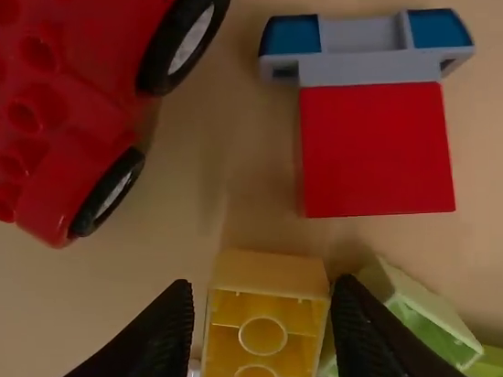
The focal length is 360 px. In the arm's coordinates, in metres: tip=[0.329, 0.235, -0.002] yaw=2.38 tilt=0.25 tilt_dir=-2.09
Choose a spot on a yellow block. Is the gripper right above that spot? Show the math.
Yellow block: at (264, 337)
Spot straight below the gripper: (264, 296)
Gap right in the image ~ 0.000 m
Gap up in the image ~ -0.013 m
Image right, in the arm's axes = (cos(yaw), sin(yaw)) = (cos(2.38), sin(2.38)) = (-0.724, 0.690)
Image up, in the arm's axes = (-sin(yaw), cos(yaw)) = (-0.690, -0.724)
Move = gap right * image right + gap up * image up = 0.000 * (-0.724, 0.690) + (-0.013) * (-0.690, -0.724) = (0.009, 0.009) m
Goal = tip + move = (0.329, 0.235) + (0.009, 0.009) = (0.338, 0.244) m
Distance to move = sqrt(0.009**2 + 0.009**2) = 0.013 m
Lined up (within 0.02 m)? 0.013 < 0.02, so yes
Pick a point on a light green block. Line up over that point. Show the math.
Light green block: at (424, 315)
Spot straight below the gripper: (264, 296)
Gap right in the image ~ 0.042 m
Gap up in the image ~ -0.003 m
Image right, in the arm's axes = (cos(yaw), sin(yaw)) = (cos(2.38), sin(2.38)) = (-0.724, 0.690)
Image up, in the arm's axes = (-sin(yaw), cos(yaw)) = (-0.690, -0.724)
Move = gap right * image right + gap up * image up = 0.042 * (-0.724, 0.690) + (-0.003) * (-0.690, -0.724) = (-0.028, 0.031) m
Goal = tip + move = (0.329, 0.235) + (-0.028, 0.031) = (0.301, 0.266) m
Distance to move = sqrt((-0.028)**2 + 0.031**2) = 0.042 m
Lined up to begin with (within 0.02 m)? 0.042 >= 0.02, so no
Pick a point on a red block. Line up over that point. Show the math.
Red block: at (379, 150)
Spot straight below the gripper: (264, 296)
Gap right in the image ~ 0.026 m
Gap up in the image ~ 0.040 m
Image right, in the arm's axes = (cos(yaw), sin(yaw)) = (cos(2.38), sin(2.38)) = (-0.724, 0.690)
Image up, in the arm's axes = (-sin(yaw), cos(yaw)) = (-0.690, -0.724)
Move = gap right * image right + gap up * image up = 0.026 * (-0.724, 0.690) + 0.040 * (-0.690, -0.724) = (-0.046, -0.011) m
Goal = tip + move = (0.329, 0.235) + (-0.046, -0.011) = (0.283, 0.224) m
Distance to move = sqrt((-0.046)**2 + (-0.011)**2) = 0.047 m
Lined up to begin with (within 0.02 m)? 0.047 >= 0.02, so no
